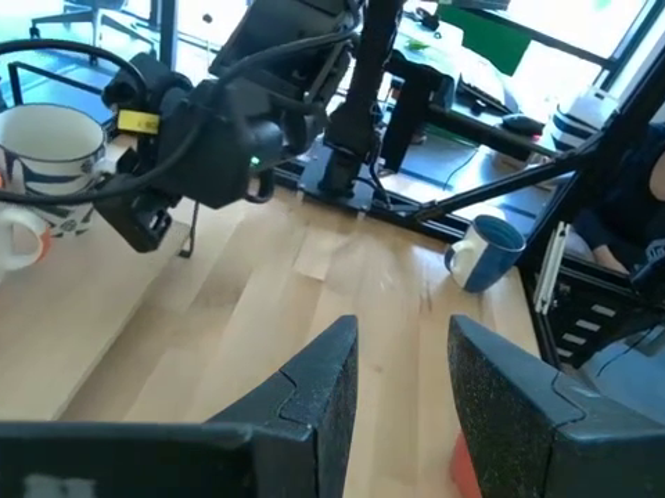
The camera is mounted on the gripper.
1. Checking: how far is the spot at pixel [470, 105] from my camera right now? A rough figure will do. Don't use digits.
one hundred seventeen centimetres
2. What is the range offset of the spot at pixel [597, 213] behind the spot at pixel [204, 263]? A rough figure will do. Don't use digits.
eighty-seven centimetres
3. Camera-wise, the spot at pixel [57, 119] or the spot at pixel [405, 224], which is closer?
the spot at pixel [57, 119]
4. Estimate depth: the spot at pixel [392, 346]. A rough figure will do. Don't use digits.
fifty-six centimetres
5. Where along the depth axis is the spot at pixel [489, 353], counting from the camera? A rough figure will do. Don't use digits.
eight centimetres
